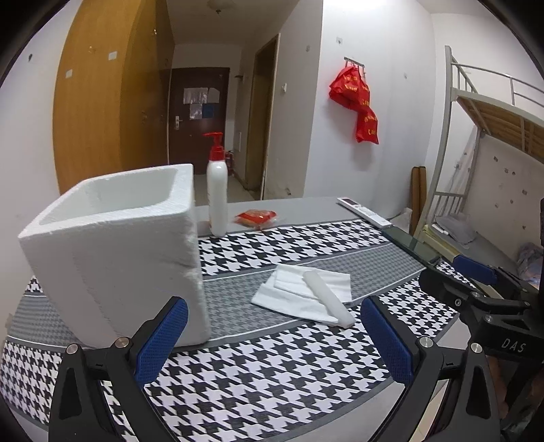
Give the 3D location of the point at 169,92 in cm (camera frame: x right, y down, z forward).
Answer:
(-178.0, -245.8, 262.4)

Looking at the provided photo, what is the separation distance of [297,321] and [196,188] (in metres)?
3.056

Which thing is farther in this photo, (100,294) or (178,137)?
(178,137)

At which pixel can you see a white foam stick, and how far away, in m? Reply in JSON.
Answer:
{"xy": [328, 302], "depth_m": 0.270}

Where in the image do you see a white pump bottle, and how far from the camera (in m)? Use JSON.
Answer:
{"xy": [218, 201], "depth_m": 0.368}

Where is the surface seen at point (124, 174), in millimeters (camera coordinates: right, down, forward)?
(-201, -83, 222)

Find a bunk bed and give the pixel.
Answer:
[501,120]

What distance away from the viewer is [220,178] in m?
0.353

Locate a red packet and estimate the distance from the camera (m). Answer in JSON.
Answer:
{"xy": [256, 217], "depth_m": 0.448}

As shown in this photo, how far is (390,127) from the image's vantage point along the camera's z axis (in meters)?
1.472

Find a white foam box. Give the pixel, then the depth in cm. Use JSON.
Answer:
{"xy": [111, 251], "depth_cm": 11.7}

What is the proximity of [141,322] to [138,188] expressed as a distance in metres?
0.177

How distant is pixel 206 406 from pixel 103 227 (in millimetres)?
179

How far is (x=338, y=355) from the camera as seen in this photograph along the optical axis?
205 mm

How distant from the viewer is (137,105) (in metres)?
1.162

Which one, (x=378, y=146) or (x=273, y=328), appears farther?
(x=378, y=146)

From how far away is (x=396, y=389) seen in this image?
0.158 m

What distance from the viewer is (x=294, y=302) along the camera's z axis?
26.8cm

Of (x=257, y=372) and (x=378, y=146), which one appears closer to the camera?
(x=257, y=372)

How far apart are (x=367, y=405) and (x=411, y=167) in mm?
2358

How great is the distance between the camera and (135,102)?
1.109m

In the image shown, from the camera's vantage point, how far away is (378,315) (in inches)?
3.44

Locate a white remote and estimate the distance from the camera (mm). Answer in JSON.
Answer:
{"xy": [363, 210], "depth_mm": 556}
